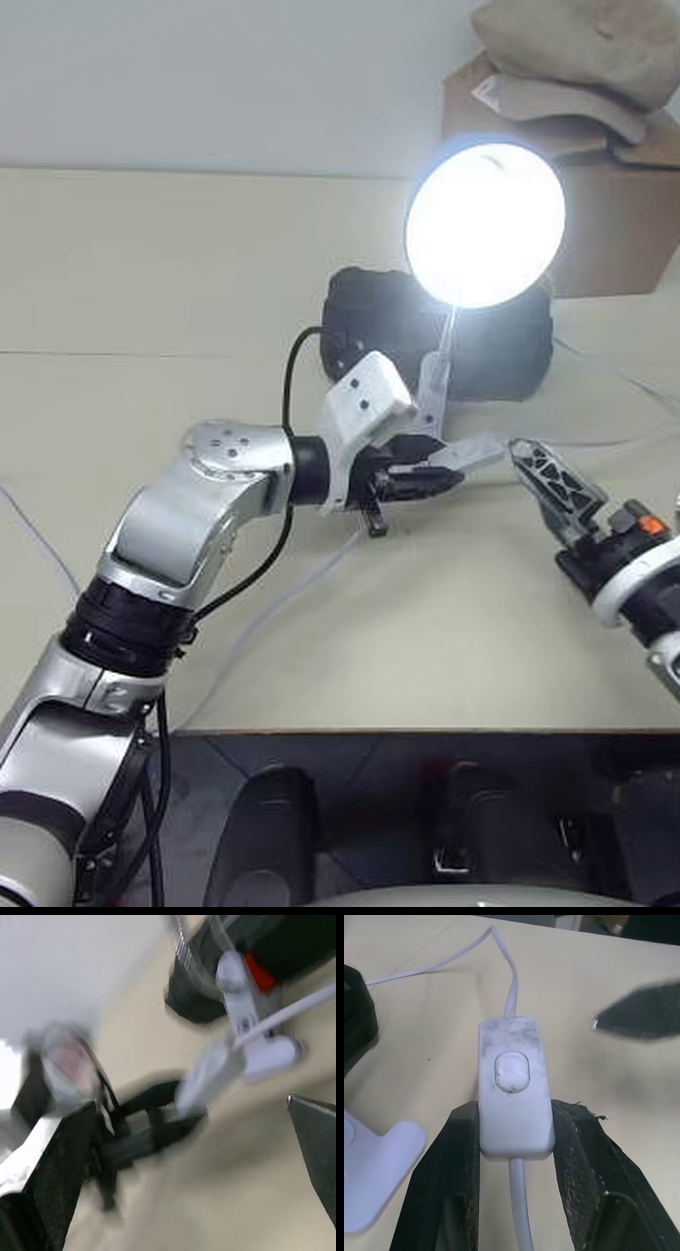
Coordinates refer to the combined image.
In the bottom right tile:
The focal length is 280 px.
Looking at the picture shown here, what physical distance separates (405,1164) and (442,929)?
413mm

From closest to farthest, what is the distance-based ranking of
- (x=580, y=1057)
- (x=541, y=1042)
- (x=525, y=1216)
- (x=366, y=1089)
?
(x=525, y=1216) → (x=541, y=1042) → (x=366, y=1089) → (x=580, y=1057)

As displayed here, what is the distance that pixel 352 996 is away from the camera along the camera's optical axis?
0.205m

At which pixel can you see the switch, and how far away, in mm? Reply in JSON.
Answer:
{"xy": [515, 1089], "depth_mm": 91}

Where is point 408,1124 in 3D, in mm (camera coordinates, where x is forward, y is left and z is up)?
(179, 69, -27)

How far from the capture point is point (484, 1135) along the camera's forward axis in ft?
0.285

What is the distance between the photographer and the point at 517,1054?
9.6cm

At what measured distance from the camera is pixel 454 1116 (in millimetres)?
82

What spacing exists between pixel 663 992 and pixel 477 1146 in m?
0.124

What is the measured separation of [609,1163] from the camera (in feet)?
0.212

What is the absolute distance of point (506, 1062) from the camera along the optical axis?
9.3 cm

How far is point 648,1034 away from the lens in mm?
141

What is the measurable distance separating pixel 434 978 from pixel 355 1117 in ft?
0.683

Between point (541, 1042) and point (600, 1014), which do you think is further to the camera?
point (600, 1014)

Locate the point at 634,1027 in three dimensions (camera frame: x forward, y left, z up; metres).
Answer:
(0.141, -0.060, 0.028)

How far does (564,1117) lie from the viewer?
0.081 metres

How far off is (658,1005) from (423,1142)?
158mm

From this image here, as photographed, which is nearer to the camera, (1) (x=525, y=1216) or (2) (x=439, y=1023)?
(1) (x=525, y=1216)
